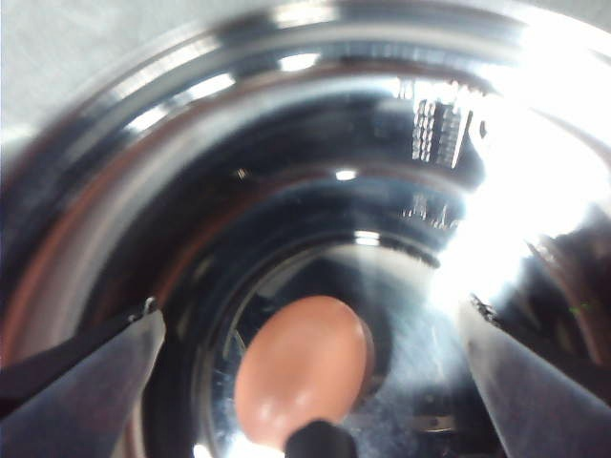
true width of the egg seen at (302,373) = 5.6 cm.
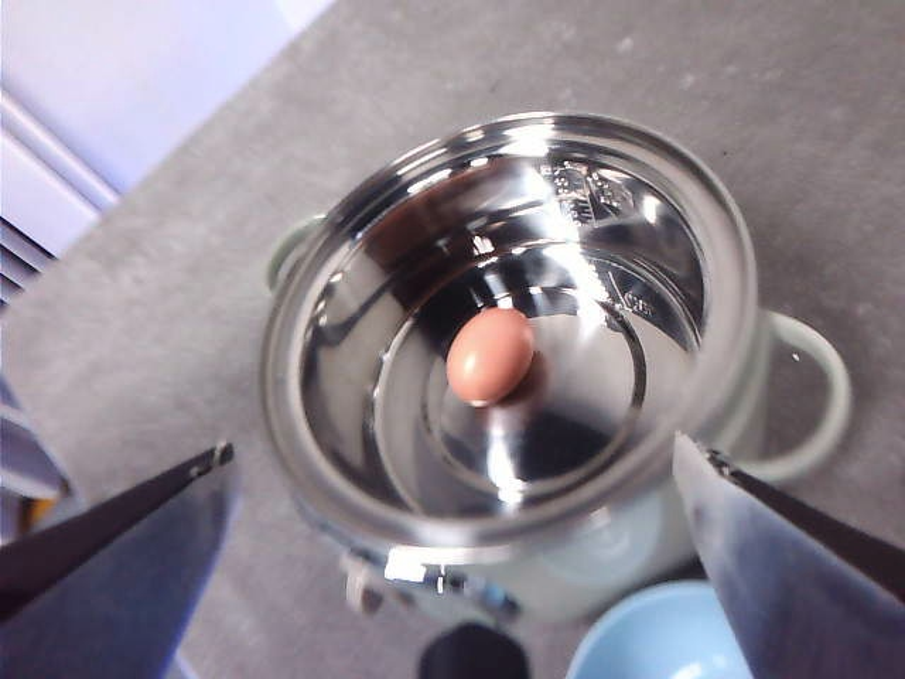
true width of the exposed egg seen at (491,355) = 4.4 cm.
